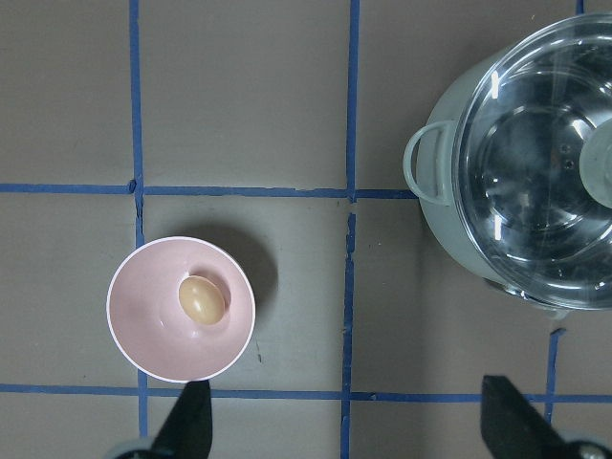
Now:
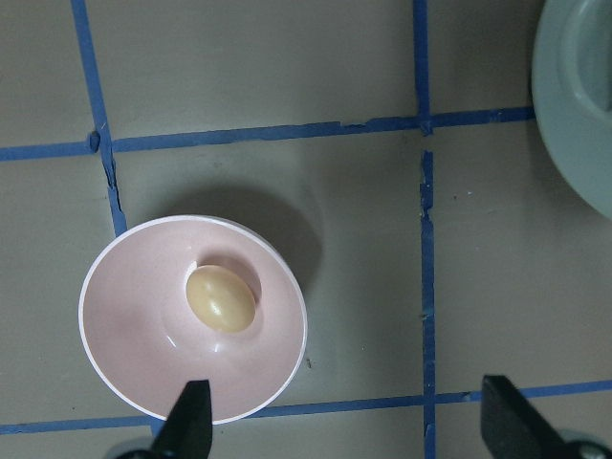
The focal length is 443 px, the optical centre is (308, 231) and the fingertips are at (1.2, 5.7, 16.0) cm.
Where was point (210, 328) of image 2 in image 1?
[191, 319]
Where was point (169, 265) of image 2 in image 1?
[170, 272]
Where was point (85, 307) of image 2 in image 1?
[111, 295]
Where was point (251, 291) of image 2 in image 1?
[224, 298]
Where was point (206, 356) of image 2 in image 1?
[185, 338]
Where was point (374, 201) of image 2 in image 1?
[314, 243]
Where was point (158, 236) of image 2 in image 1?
[165, 251]
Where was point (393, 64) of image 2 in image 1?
[332, 155]
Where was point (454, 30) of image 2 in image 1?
[372, 137]
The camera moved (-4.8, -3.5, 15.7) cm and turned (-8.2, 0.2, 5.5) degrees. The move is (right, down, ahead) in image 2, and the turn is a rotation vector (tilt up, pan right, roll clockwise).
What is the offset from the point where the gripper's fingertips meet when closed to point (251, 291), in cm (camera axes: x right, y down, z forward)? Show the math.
In image 1: (224, 298)
Lens distortion: small
Without the rotation = (224, 298) rotated by (8.2, -0.2, -5.5) degrees = (227, 242)
Disparity in y = 242 - 291 = -49 px
Pixels from centre = 242 - 231 = 11 px
Depth = (focal length * move down - pixels from centre * move ahead) / disparity = (443 * (-3.5) - 11 * 15.7) / (-49) = (-1550.5 - 172.7) / (-49) = -1723.2 / (-49) = 35.2 cm
Right of the camera = (x - centre x) * depth / focal length = (251 - 308) * 35.2 / 443 = -4.5 cm
Down from the camera = (y - centre y) * depth / focal length = (291 - 231) * 35.2 / 443 = 4.8 cm
From the fingertips = (right, down, depth) - fingertips = (-4.5, 4.8, 35.2) - (1.2, 5.7, 16.0) = (-5.7, -0.9, 19.2) cm
Would the fingertips close on that exact spot? no
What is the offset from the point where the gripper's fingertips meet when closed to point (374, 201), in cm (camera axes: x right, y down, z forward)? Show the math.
In image 1: (314, 243)
Lens distortion: small
Without the rotation = (314, 243) rotated by (8.2, -0.2, -5.5) degrees = (311, 179)
Disparity in x = 311 - 374 = -63 px
Pixels from centre = 311 - 308 = 3 px
Depth = (focal length * move right - pixels from centre * move ahead) / disparity = (443 * (-4.8) - 3 * 15.7) / (-63) = (-2126.4 - 47.1) / (-63) = -2173.5 / (-63) = 34.5 cm
Right of the camera = (x - centre x) * depth / focal length = (374 - 308) * 34.5 / 443 = 5.1 cm
Down from the camera = (y - centre y) * depth / focal length = (201 - 231) * 34.5 / 443 = -2.3 cm
From the fingertips = (right, down, depth) - fingertips = (5.1, -2.3, 34.5) - (1.2, 5.7, 16.0) = (3.9, -8.0, 18.5) cm
Would the fingertips close on that exact spot? no
